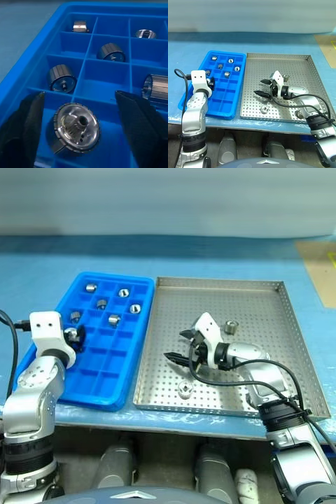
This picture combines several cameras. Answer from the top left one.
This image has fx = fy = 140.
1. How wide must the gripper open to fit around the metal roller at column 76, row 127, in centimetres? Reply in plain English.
For the metal roller at column 76, row 127, the width is 4.4 cm.
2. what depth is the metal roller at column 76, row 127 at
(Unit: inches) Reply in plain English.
From the viewpoint of this photo, the metal roller at column 76, row 127 is 4.4 in away.
